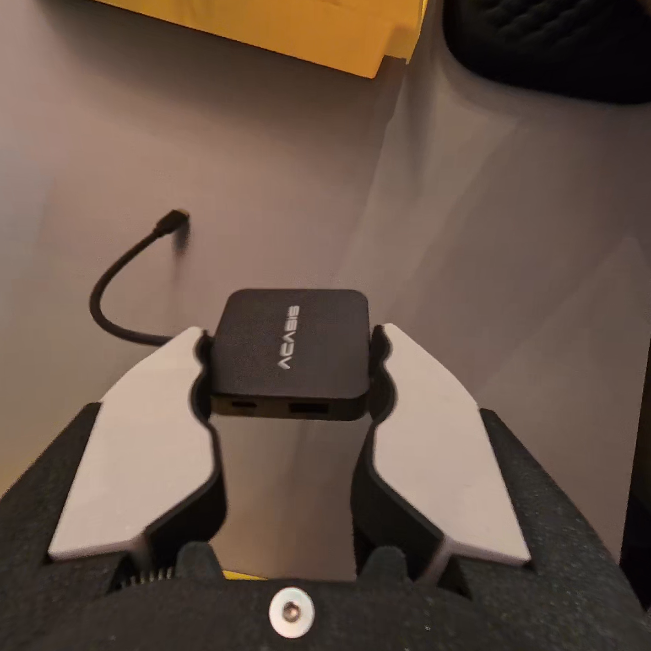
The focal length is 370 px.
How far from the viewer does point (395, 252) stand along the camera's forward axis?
276 mm

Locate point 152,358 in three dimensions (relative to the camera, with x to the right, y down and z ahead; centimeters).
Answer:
(-5.0, 1.0, 10.1)

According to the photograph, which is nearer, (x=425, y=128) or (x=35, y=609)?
(x=35, y=609)

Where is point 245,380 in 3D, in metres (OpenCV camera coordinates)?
(-0.028, 0.019, 0.121)

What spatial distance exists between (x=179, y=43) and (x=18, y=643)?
349mm

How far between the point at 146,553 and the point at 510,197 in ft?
1.040

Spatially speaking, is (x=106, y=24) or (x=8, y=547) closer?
(x=8, y=547)

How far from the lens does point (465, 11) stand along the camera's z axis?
29.2cm

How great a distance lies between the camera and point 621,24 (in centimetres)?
30.4

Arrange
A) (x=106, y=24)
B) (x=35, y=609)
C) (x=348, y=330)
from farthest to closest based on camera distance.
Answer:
(x=106, y=24) → (x=348, y=330) → (x=35, y=609)

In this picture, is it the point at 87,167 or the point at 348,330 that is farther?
the point at 87,167

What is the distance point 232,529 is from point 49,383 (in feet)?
0.515

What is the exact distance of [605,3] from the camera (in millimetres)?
305

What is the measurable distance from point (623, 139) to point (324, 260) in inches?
9.79

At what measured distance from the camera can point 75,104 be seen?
10.35 inches

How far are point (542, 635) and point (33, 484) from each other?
0.087 m

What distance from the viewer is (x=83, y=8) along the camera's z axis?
27.5cm

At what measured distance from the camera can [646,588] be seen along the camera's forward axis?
0.539 meters

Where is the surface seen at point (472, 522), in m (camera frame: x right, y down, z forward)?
(0.025, 0.035, 0.065)

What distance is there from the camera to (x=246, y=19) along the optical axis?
25.6 centimetres

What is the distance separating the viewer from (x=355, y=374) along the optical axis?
0.401 feet

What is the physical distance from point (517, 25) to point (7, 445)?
0.455 metres

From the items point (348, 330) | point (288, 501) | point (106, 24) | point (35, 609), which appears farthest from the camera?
point (106, 24)
